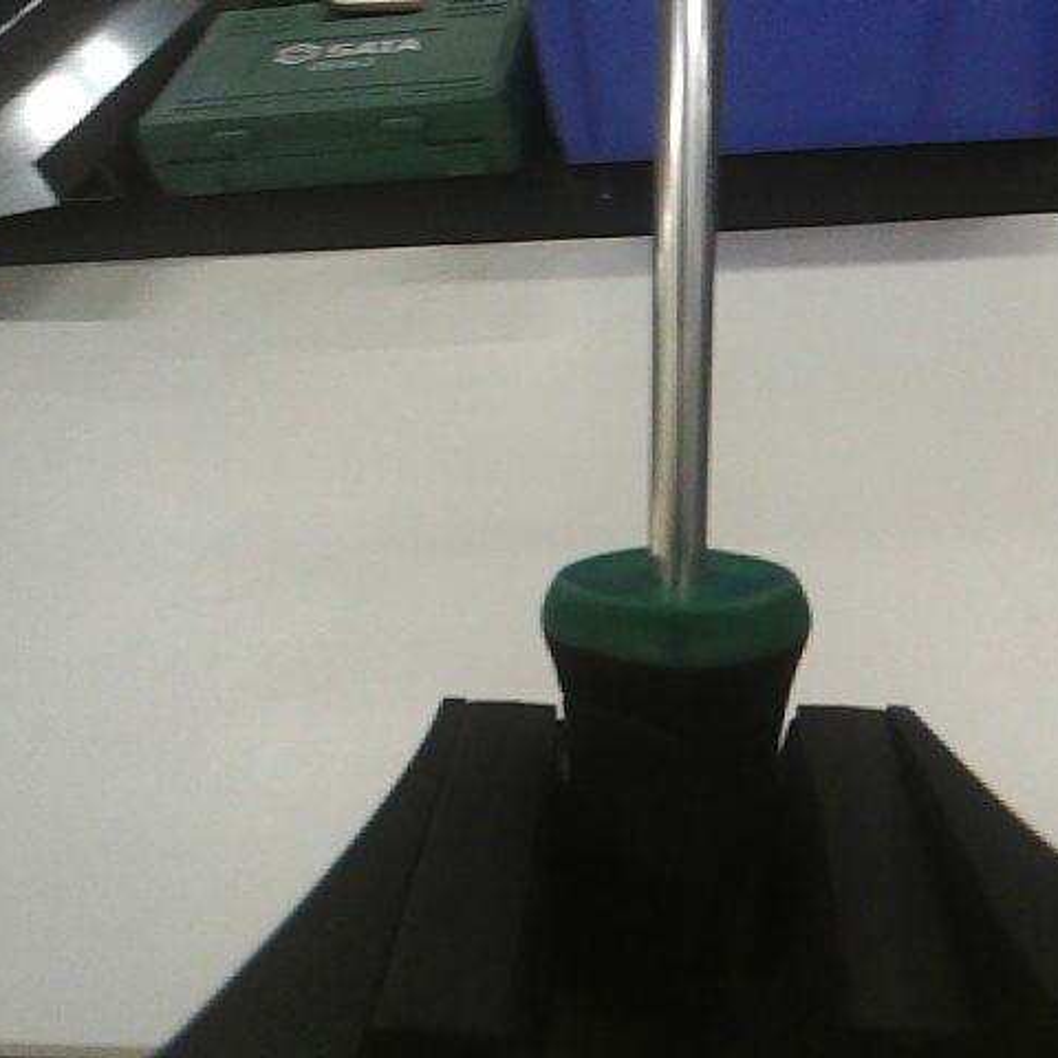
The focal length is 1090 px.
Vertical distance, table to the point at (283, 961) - 438 mm
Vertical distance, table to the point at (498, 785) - 426 mm
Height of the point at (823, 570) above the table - 0 mm
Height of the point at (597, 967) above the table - 409 mm
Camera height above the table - 509 mm
